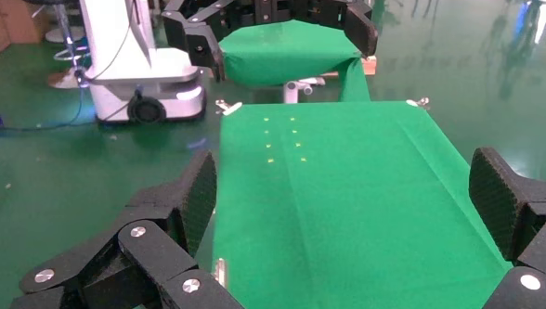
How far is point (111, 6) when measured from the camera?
1.714m

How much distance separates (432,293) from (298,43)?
1.018m

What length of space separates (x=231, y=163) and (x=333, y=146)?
0.225 metres

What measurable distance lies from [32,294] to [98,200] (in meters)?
1.600

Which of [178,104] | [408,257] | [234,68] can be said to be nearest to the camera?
[408,257]

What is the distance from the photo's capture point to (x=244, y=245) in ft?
2.247

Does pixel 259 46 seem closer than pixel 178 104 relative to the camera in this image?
Yes

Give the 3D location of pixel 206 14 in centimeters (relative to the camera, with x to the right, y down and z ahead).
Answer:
(-4.3, -9.2, 26.6)

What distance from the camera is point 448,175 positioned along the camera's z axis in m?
0.780

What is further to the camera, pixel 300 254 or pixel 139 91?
pixel 139 91

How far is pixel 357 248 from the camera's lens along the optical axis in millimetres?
659

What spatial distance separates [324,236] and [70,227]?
110.0 cm

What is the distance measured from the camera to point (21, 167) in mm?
1763

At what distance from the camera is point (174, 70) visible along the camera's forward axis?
1886mm

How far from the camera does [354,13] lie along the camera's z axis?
261 millimetres

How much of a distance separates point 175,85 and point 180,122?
0.173 metres

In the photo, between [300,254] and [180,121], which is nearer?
[300,254]

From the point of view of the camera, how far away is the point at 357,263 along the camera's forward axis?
2.074ft

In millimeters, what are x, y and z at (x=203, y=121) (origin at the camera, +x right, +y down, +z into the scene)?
(-323, -161, 1974)

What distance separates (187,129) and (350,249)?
1393 mm

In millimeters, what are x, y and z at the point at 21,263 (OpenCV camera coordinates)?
(-770, 334, 1352)

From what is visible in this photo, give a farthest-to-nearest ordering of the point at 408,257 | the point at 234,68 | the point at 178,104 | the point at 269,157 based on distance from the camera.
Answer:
the point at 178,104 → the point at 234,68 → the point at 269,157 → the point at 408,257

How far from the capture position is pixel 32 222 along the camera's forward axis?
1497 millimetres
